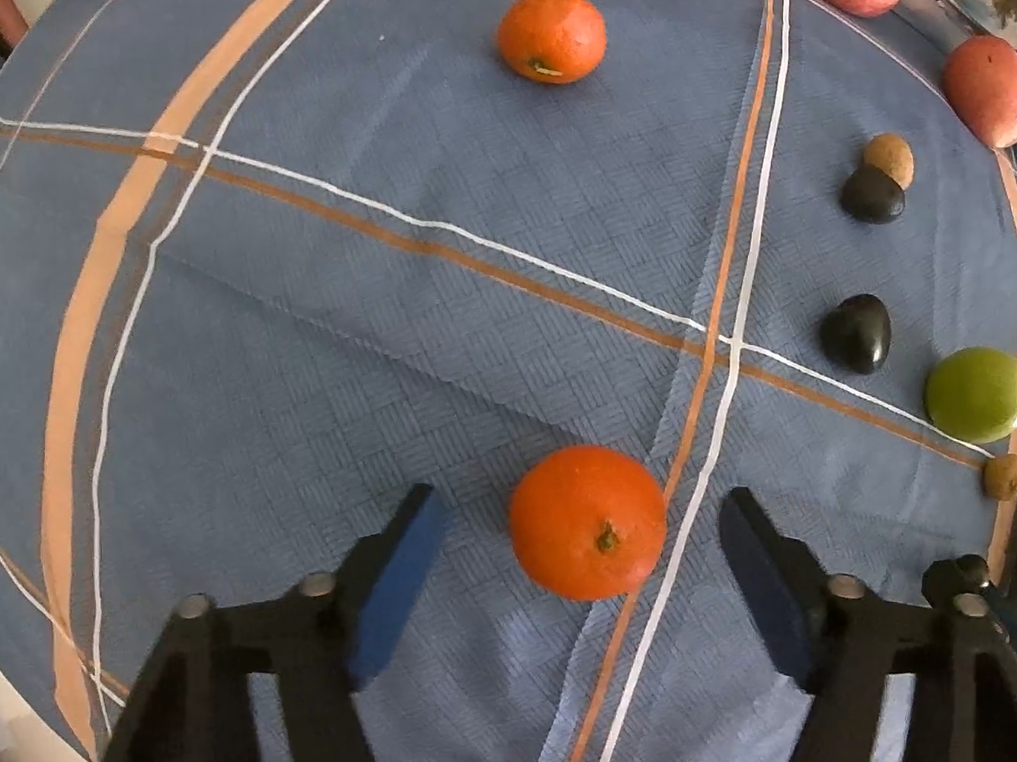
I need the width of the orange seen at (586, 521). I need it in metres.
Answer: 0.037 m
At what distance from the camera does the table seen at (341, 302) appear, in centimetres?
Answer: 12.3 cm
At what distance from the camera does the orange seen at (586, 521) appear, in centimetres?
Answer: 10.0 cm
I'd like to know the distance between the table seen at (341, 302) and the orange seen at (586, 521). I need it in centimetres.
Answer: 9.1 cm
